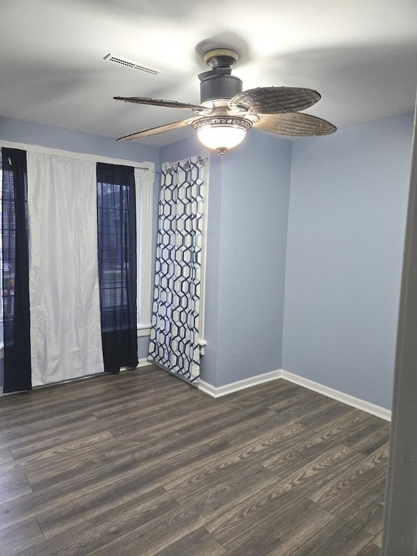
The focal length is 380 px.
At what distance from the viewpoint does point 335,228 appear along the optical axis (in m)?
3.46

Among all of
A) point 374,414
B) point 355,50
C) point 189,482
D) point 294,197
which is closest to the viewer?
point 355,50

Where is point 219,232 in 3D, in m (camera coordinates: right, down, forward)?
(0.10, -0.42, 3.44)

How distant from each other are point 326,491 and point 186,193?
2.77 m

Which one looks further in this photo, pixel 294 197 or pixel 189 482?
pixel 294 197

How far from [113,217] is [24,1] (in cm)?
238

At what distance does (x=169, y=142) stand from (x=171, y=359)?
7.52 feet

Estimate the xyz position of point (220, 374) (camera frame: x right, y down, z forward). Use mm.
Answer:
(114, 913, 3555)

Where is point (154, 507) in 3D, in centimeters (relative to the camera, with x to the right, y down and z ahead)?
(-30, 126, 207)

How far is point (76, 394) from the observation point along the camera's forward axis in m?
3.54

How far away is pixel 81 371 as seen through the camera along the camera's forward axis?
3834 millimetres

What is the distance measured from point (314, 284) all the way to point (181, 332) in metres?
1.41

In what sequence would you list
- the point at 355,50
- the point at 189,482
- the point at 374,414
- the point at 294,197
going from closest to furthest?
the point at 355,50, the point at 189,482, the point at 374,414, the point at 294,197

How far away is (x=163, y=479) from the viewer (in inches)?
90.9

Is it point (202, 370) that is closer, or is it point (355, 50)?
point (355, 50)

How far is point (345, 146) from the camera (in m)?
3.34

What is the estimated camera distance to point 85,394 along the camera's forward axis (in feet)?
11.6

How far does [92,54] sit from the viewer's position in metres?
2.02

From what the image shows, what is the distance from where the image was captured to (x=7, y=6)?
5.24 feet

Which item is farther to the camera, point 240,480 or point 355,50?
point 240,480

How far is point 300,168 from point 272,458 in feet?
8.73

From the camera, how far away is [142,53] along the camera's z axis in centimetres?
201

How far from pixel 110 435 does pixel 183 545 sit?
1167 millimetres
